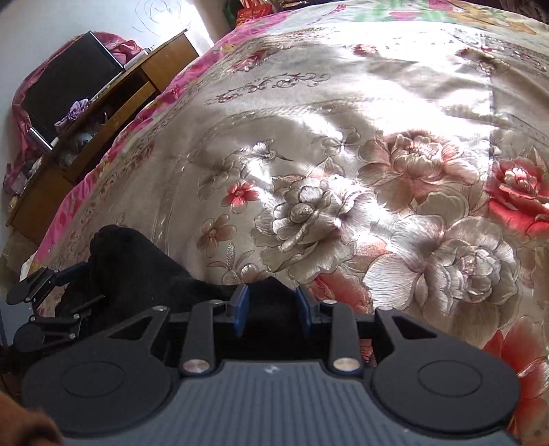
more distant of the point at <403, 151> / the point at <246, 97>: the point at <246, 97>
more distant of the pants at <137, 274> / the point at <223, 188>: the point at <223, 188>
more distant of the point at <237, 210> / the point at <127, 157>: the point at <127, 157>
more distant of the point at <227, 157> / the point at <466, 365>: the point at <227, 157>
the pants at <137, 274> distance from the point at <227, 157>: 0.180 meters
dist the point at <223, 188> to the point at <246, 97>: 0.208 meters
